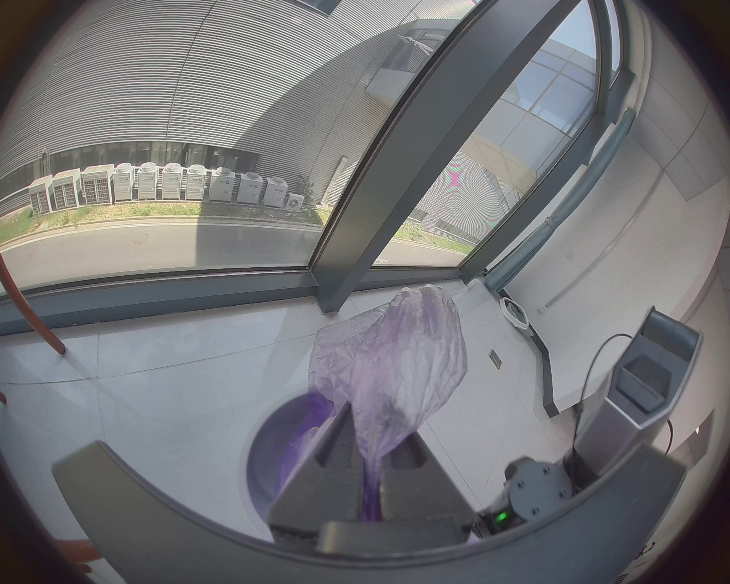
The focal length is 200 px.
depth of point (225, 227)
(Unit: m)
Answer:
0.401 m
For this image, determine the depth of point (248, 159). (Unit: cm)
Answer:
31.4 cm
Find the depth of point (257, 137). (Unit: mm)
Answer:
289 mm
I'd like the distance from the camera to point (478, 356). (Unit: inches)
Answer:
39.8 in
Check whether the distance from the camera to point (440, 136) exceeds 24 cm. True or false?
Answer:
true
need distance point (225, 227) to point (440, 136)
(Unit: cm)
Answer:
50.9 cm
